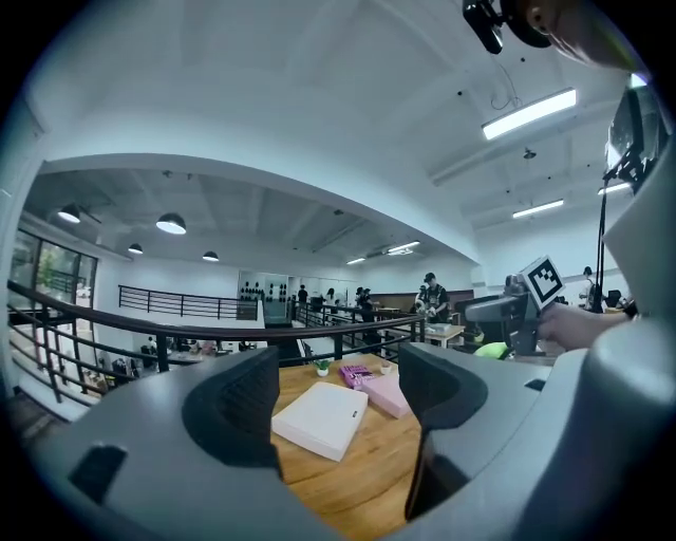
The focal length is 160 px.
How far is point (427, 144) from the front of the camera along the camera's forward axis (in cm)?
201.8

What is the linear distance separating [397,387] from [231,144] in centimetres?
189.0

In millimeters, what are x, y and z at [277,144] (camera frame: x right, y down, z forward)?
(-527, -1062, 1116)

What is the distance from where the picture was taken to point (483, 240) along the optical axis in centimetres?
376.4

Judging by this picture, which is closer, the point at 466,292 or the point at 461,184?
the point at 461,184

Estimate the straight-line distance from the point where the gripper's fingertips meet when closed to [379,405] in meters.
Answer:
0.709

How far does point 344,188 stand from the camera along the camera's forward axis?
1.410 meters

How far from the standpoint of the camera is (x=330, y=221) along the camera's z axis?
4737mm

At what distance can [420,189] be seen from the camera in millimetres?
2290

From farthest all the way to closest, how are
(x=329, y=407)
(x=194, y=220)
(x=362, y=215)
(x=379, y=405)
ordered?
(x=194, y=220) → (x=362, y=215) → (x=379, y=405) → (x=329, y=407)

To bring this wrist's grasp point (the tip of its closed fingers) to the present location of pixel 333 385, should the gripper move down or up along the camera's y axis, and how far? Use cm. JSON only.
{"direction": "down", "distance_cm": 48.5}

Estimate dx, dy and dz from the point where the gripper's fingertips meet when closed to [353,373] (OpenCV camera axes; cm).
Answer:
(7.5, 55.5, 71.0)

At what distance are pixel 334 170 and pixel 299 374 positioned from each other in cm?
166.3

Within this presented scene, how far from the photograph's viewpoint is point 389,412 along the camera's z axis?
49.7 centimetres

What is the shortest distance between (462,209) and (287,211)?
4.684 metres

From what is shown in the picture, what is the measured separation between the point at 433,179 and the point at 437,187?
0.994 feet

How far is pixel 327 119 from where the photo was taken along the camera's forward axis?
1.474 metres

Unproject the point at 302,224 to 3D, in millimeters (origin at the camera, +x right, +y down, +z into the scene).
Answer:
(-1171, -1408, 4993)

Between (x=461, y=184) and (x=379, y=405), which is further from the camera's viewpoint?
(x=461, y=184)

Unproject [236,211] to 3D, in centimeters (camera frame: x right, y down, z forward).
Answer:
(-299.5, -164.0, 405.1)

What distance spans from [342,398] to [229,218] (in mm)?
5529

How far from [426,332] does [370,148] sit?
2.572m

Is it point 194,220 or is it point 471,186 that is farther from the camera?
point 194,220

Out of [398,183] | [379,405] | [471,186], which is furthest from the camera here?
[471,186]

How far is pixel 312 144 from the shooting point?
1.303m

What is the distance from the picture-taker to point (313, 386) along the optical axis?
61.9 centimetres

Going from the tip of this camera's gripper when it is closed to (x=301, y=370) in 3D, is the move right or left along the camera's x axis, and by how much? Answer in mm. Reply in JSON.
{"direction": "left", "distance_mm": 238}
